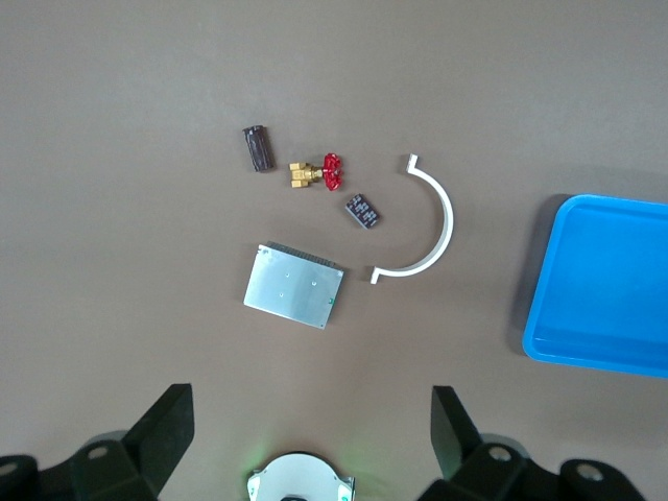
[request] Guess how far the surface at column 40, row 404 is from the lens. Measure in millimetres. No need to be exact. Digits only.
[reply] 715
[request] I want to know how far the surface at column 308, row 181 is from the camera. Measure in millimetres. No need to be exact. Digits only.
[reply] 586
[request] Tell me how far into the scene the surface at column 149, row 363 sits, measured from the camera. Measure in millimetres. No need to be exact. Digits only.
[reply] 688
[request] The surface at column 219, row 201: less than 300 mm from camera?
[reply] no
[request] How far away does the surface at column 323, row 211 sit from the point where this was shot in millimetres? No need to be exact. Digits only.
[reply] 614
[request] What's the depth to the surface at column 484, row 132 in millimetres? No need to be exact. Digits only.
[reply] 576
